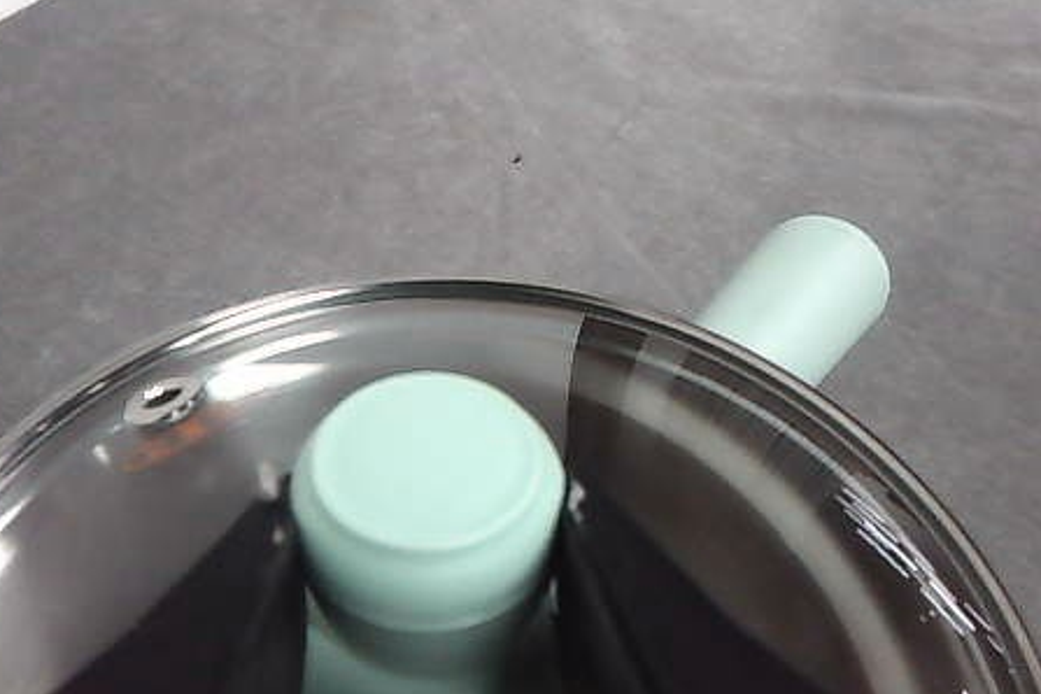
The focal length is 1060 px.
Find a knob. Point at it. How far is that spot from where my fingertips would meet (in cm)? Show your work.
Where the fingertips would meet: pixel (429, 466), depth ~ 13.3 cm
Knob: pixel (432, 501), depth ~ 11.1 cm
Ahead = object depth - fingertip depth = 11.1 - 13.3 = -2.2 cm
Right of the fingertips ~ 0.0 cm
Down from the fingertips ~ -0.1 cm
Distance = sqrt(ahead**2 + right**2 + down**2) = sqrt((-2.2)**2 + 0.0**2 + (-0.1)**2) = 2.2 cm
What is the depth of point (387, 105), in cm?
49.9
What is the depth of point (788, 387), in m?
0.178
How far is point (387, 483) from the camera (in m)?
0.113
